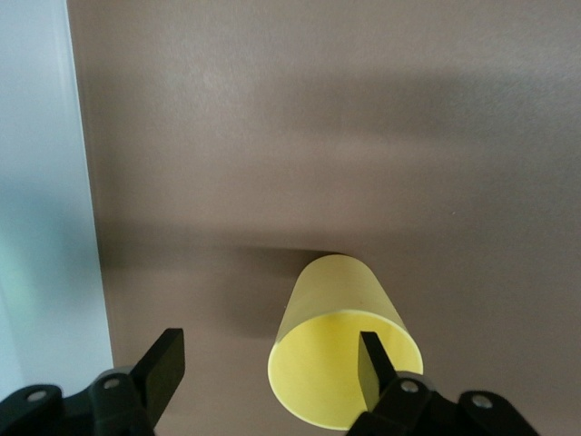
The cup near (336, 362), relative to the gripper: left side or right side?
right
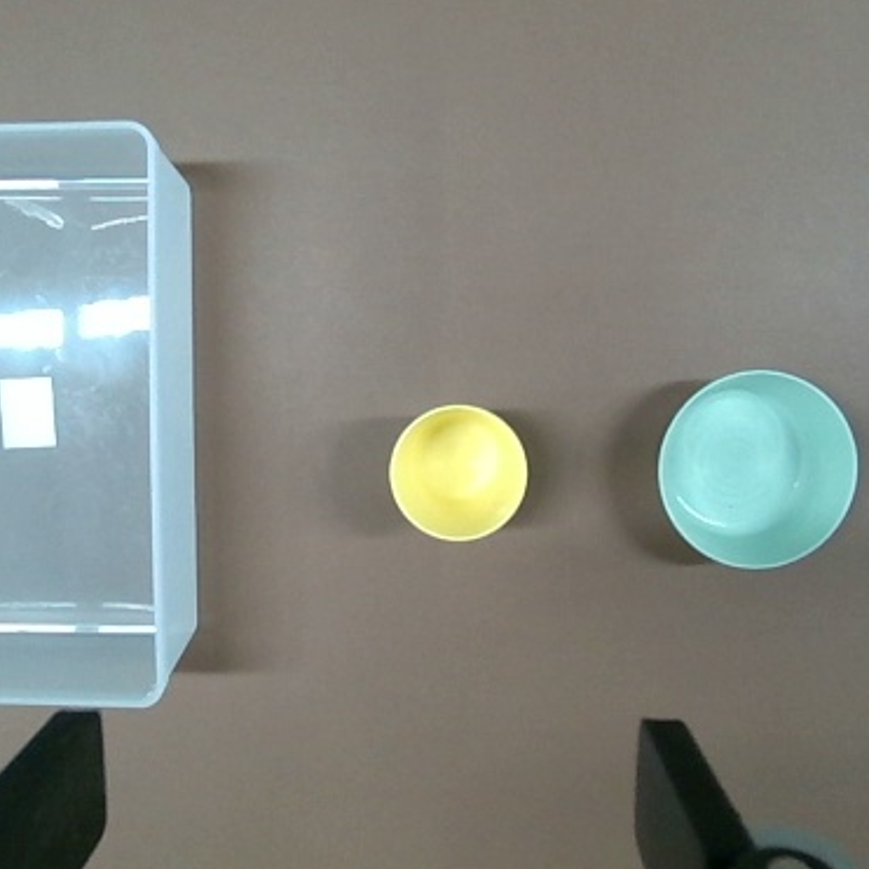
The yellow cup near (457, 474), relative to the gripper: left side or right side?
right
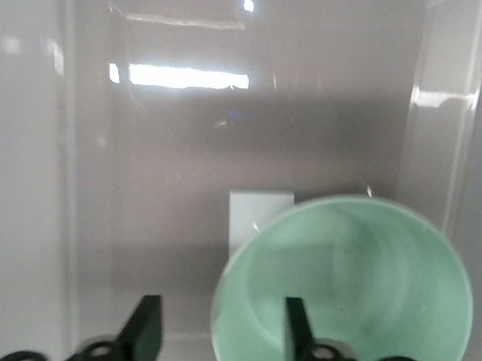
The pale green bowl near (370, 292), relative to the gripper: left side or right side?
right
